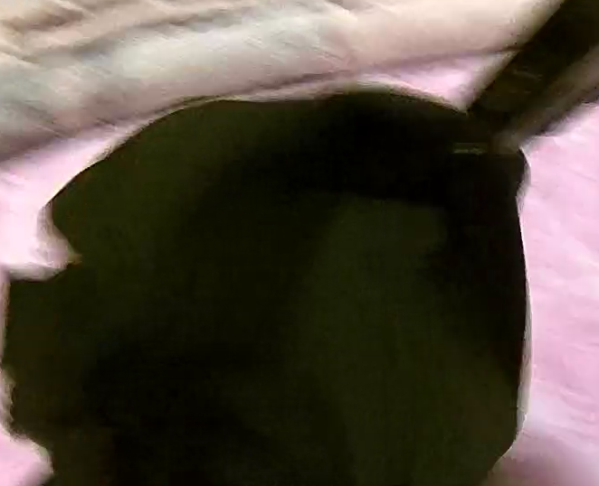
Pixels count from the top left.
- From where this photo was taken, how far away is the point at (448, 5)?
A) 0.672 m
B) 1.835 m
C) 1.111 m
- A) 0.672 m
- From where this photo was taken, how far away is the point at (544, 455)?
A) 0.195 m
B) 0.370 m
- B) 0.370 m
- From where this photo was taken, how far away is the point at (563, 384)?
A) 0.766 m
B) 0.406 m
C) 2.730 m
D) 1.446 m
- B) 0.406 m
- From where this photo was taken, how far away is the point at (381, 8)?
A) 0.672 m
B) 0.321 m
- A) 0.672 m
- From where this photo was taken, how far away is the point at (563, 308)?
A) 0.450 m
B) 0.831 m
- A) 0.450 m
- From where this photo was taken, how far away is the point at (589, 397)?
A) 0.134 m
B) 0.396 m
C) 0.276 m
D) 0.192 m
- B) 0.396 m
